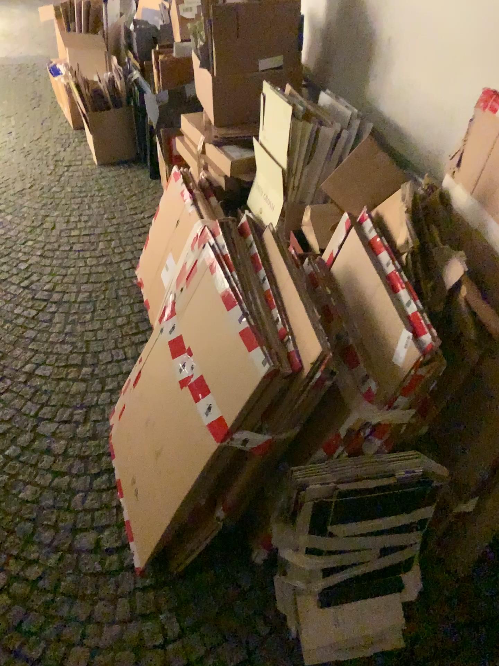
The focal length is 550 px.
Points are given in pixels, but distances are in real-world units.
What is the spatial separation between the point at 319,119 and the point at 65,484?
1514mm

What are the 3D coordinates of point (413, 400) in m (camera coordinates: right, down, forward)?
(0.40, 0.18, 1.34)

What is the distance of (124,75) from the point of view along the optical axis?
11.9ft

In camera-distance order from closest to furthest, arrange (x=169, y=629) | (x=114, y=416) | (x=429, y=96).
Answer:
1. (x=169, y=629)
2. (x=429, y=96)
3. (x=114, y=416)

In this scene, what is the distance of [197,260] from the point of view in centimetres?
161

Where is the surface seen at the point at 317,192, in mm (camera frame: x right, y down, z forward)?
(242, -470, 1943)

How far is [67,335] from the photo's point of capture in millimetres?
2389

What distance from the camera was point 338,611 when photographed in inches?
60.7

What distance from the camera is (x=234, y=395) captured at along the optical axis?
1.33m

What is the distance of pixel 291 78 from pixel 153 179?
4.83 feet

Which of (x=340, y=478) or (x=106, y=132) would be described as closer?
(x=340, y=478)

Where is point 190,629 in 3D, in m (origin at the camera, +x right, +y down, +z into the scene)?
(-0.16, 0.85, 1.54)

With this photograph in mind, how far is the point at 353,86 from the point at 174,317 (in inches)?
48.9

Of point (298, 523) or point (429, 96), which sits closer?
point (298, 523)

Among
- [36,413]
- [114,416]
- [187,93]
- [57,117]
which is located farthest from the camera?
[57,117]

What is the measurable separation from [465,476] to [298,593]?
0.56m

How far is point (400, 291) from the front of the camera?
131 cm

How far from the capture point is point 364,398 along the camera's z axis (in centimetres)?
130

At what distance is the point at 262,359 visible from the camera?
125 cm

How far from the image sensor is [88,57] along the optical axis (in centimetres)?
381

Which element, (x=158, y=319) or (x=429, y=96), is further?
(x=158, y=319)

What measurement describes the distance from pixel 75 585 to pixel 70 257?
1689mm

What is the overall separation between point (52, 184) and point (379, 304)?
2.68m
